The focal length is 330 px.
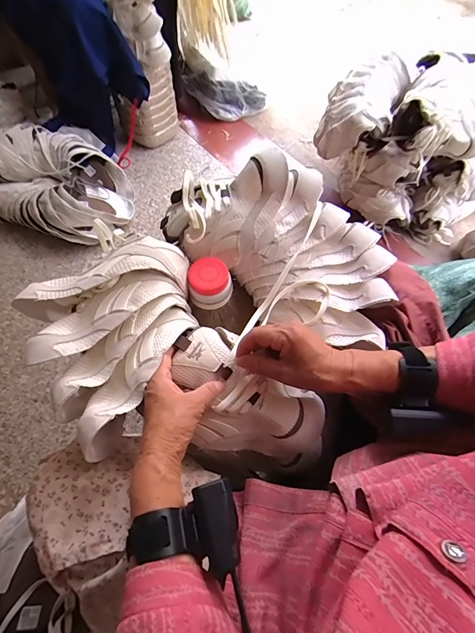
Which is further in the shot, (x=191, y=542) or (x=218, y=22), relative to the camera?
(x=218, y=22)

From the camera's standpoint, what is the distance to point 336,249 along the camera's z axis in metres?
0.48

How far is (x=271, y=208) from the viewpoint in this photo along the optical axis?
47.8 cm

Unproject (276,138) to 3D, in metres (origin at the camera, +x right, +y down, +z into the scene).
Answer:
(0.149, -0.686, 1.323)

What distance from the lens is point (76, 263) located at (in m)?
0.99

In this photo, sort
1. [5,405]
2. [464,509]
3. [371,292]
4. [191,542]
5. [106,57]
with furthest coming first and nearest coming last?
[106,57] > [5,405] > [371,292] > [191,542] > [464,509]

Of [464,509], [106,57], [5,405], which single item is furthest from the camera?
[106,57]

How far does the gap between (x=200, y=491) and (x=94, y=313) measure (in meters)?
0.25

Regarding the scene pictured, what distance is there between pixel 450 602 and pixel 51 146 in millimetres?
1227

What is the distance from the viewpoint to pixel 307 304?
17.84 inches

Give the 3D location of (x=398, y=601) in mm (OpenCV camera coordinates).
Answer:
(89, 159, 184)

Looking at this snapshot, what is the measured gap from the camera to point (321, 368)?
0.36m

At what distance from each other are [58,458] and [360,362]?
1.192 feet

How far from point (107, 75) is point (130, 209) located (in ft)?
1.22

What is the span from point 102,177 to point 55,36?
1.388 feet

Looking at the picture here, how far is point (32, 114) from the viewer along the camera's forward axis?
1330 millimetres

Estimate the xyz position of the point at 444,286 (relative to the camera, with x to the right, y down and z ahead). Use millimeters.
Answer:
(481, -68, 797)

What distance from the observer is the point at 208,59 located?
3.962 feet

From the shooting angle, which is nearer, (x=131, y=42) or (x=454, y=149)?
(x=454, y=149)

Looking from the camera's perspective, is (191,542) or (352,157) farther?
(352,157)

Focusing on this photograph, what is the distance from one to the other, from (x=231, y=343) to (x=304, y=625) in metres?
0.27

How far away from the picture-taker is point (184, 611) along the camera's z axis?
0.23m

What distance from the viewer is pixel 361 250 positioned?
470 millimetres
